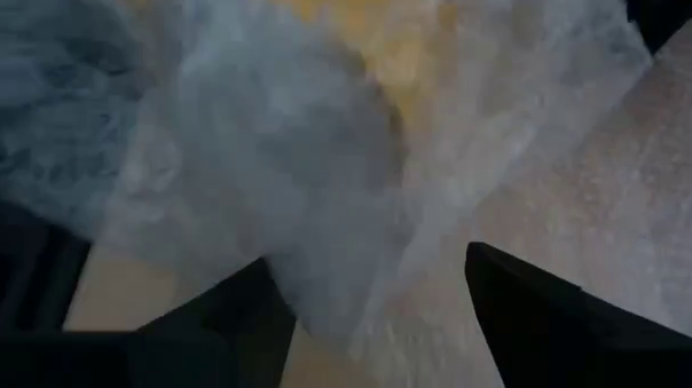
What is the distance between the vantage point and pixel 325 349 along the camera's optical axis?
13.3cm

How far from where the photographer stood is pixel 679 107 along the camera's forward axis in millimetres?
232

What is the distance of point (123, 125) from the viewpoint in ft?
0.497

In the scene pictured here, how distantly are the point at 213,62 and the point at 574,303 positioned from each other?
6.24 inches

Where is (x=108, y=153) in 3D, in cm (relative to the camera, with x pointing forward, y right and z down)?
(14.7, -9.5, -1.6)

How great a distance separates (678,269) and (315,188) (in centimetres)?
18.4

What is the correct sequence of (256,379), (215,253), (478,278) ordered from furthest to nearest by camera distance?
(215,253), (478,278), (256,379)

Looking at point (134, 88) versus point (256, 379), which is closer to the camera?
point (256, 379)

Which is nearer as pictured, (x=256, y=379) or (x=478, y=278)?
(x=256, y=379)

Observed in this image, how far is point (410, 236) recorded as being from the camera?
15.8 centimetres

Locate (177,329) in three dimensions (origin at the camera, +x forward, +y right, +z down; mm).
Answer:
(58, -26, 21)

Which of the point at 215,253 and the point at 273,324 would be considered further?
the point at 215,253

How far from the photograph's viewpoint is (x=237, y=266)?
136 mm

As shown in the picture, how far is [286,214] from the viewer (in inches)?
5.85

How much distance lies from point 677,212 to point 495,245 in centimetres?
11.6

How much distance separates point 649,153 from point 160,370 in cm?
26.1

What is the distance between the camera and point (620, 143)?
8.20 inches

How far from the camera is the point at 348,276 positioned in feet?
0.472

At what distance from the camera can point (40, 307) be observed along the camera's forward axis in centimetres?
12.7

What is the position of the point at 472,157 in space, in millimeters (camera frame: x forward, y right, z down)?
(180, 62, -18)

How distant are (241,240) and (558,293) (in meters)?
0.106

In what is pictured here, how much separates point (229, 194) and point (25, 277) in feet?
0.243

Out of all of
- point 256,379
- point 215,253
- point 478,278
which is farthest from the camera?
point 215,253
